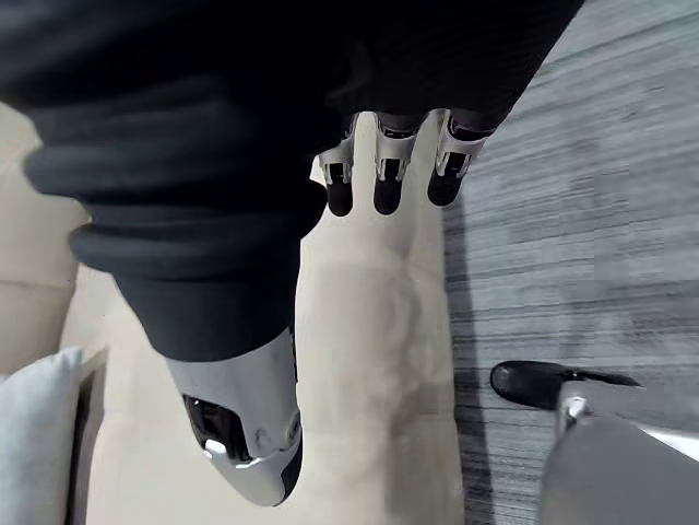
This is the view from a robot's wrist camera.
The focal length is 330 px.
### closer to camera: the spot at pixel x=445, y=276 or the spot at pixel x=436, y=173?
the spot at pixel x=436, y=173

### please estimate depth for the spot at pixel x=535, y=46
around 6.7 cm

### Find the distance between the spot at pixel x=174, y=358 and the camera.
around 6.0 cm

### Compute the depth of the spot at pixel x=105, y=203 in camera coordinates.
around 5.1 cm

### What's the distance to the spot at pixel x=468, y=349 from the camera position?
around 58.6 cm

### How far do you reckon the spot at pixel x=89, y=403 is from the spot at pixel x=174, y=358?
around 46.7 cm

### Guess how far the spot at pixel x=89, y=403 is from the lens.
around 40.6 cm

